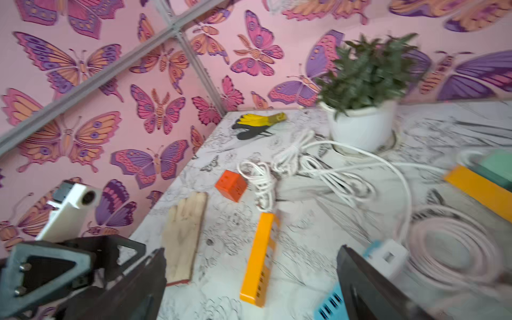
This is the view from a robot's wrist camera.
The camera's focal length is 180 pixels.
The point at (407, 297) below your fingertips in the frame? Yes.
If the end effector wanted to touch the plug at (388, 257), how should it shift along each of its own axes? Right by 18.0 cm / down by 13.0 cm / forward by 9.7 cm.
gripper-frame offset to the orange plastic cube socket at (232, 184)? Left by 5.6 cm / down by 19.7 cm / forward by 34.7 cm.
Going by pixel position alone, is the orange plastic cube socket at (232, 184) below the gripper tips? No.
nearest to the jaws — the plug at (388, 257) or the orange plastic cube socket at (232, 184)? The plug.
